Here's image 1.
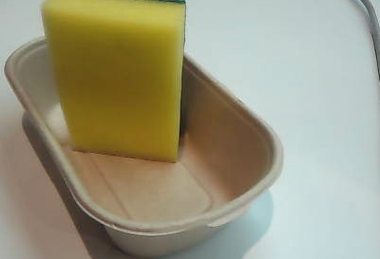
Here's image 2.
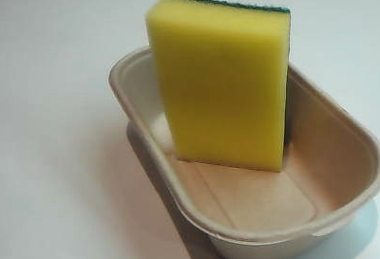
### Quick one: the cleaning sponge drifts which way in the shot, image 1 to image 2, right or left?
Right.

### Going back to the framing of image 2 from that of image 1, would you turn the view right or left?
Left.

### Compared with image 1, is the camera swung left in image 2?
Yes.

